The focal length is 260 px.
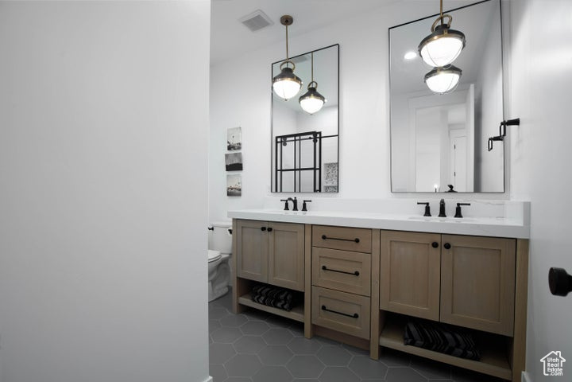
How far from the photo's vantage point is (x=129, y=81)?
36.9 inches

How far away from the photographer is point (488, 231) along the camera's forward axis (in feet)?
4.67

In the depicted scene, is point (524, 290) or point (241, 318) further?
point (241, 318)

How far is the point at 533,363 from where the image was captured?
4.12ft

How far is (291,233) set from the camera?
6.88ft

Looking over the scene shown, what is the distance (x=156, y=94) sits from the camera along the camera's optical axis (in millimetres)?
1026

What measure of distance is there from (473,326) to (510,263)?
0.41 m

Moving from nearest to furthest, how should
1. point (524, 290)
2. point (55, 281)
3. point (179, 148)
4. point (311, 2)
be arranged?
point (55, 281) → point (179, 148) → point (524, 290) → point (311, 2)

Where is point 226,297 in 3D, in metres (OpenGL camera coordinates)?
(-0.64, -1.15, -2.83)

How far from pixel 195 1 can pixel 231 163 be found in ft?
6.83

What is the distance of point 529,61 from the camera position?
1.41 meters

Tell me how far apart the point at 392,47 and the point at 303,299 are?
2.34 meters

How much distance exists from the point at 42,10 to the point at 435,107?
92.0 inches

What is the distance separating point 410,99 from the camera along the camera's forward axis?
2184mm

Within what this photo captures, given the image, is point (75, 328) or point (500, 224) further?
point (500, 224)

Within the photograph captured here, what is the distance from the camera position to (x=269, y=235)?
221 centimetres

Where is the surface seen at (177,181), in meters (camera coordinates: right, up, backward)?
(-0.46, 0.04, -1.10)

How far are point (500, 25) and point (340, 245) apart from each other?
193 cm

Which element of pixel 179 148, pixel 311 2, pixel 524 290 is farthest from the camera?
pixel 311 2

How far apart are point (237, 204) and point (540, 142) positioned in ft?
8.70

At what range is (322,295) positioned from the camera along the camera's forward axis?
1941mm

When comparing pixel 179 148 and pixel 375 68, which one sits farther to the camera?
pixel 375 68

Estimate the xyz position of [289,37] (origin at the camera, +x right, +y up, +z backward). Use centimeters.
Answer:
(4, 163, -276)
